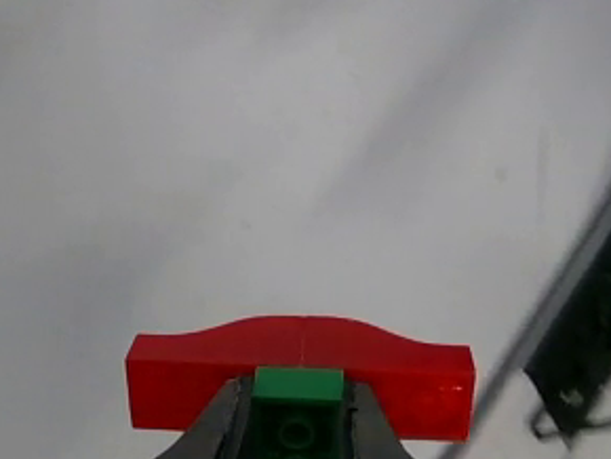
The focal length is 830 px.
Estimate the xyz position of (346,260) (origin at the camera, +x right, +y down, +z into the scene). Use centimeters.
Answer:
(2.2, 1.6, 42.9)

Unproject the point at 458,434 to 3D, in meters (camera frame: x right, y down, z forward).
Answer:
(0.029, 0.039, 0.153)

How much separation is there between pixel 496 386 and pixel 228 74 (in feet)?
0.86

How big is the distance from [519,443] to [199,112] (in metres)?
0.30

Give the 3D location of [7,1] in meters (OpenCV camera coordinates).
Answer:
(-0.111, -0.084, 0.317)

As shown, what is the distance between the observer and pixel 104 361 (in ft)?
1.12

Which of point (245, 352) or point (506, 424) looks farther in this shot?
point (506, 424)

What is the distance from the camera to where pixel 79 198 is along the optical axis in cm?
33.5

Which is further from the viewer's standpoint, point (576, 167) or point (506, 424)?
point (576, 167)

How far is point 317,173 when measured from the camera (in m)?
0.42

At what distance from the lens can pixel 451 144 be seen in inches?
19.02

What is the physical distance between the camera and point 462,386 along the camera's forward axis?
0.15 meters

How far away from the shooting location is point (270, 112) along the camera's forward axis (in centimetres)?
39.7

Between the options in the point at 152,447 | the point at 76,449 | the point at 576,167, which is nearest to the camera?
the point at 76,449

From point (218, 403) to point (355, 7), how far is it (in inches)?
13.30

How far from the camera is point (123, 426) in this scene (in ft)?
1.14

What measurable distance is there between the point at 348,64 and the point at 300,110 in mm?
41

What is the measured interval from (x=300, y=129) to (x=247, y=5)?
2.47 inches

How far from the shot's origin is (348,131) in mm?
429

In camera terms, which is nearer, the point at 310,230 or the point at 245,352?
the point at 245,352

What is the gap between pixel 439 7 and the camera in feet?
1.55

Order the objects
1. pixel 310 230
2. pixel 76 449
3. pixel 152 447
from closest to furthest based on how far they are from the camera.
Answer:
pixel 76 449 → pixel 152 447 → pixel 310 230

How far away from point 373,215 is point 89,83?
169mm
